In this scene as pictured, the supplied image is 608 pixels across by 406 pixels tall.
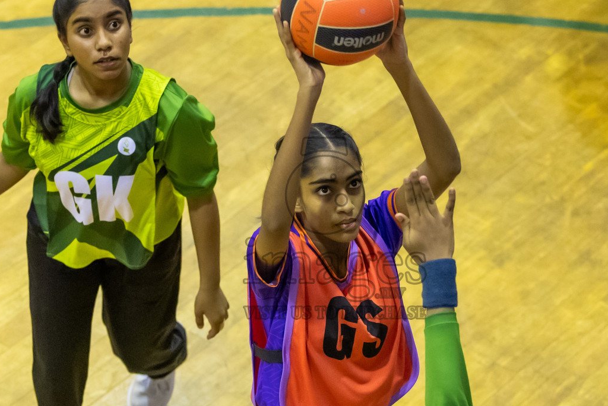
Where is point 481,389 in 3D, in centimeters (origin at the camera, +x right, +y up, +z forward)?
(65, -68, 746)

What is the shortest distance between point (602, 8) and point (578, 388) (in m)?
3.95

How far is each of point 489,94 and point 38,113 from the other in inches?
183

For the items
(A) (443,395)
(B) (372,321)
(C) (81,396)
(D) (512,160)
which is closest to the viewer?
(A) (443,395)

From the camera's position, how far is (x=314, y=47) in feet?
16.0

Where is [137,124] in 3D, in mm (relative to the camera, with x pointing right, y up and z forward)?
(-457, 215, 5604)

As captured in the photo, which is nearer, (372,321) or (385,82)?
(372,321)

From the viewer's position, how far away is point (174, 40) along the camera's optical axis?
10499mm

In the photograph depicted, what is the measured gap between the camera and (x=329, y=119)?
958 cm

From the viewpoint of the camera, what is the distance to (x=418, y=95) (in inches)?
190

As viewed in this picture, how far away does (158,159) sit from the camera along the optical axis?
5739mm

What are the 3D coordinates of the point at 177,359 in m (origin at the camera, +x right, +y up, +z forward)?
(-0.44, -0.54, 7.07)

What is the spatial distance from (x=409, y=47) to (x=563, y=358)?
322 centimetres

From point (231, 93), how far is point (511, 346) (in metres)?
2.67

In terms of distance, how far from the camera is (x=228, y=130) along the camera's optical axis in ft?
31.3

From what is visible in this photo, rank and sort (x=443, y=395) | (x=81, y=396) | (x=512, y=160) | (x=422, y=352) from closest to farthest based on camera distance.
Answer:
(x=443, y=395) < (x=81, y=396) < (x=422, y=352) < (x=512, y=160)

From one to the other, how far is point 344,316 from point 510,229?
4024 mm

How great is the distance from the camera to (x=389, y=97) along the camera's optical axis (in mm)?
9893

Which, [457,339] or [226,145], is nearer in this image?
[457,339]

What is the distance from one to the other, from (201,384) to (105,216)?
1931 mm

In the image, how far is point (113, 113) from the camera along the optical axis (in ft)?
18.4

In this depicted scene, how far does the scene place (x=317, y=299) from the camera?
4677mm

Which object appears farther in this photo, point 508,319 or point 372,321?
point 508,319
